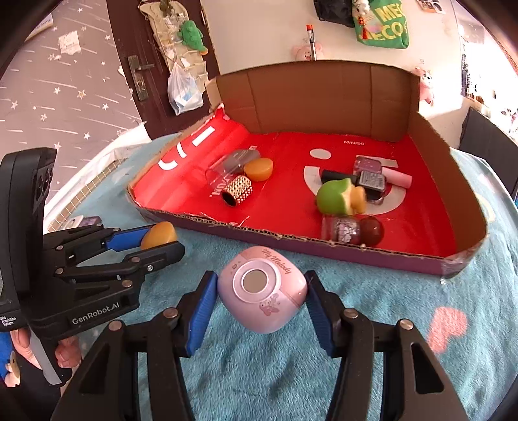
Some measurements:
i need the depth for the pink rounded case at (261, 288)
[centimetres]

9.7

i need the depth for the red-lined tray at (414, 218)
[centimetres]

16.3

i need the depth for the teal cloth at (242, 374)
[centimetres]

11.1

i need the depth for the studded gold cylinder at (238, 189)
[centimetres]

21.4

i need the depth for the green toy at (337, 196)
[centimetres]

16.4

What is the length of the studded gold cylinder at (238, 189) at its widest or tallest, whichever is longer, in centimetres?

3.7

